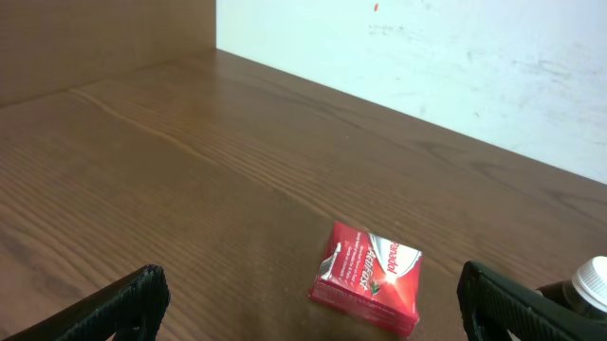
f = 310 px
Prompt: Is the red box at column 367, row 278 narrow enough to fit between gripper fingers that open to 30mm? Return a boolean.
Response: False

Prompt: which way should the dark bottle move sideways to be horizontally centered in the image? one word please.
Response: Left.

Prompt: The red box at column 367, row 278 is the target. Which way does the dark bottle have to move in the image to reach it, right or left?
Response: Left.

